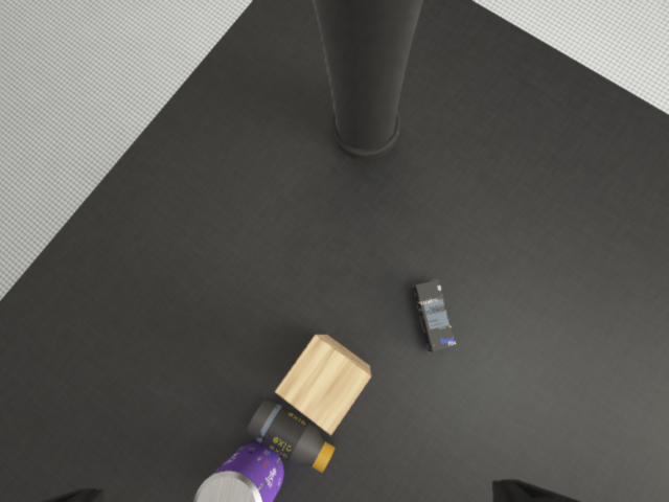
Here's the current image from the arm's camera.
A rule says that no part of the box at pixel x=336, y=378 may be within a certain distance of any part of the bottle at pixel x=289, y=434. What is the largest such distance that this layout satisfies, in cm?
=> about 2.9 centimeters
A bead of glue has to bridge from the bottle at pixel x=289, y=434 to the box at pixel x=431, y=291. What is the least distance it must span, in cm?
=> about 15.5 centimeters
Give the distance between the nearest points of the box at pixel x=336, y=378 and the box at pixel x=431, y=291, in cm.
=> about 7.3 centimeters
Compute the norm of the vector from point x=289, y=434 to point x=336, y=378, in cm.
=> about 13.3 centimeters
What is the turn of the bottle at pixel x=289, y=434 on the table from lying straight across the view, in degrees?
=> about 30°
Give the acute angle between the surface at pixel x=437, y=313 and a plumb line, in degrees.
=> about 90°
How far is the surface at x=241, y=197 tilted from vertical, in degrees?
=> about 90°
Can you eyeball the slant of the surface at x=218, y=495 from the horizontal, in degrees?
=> about 0°
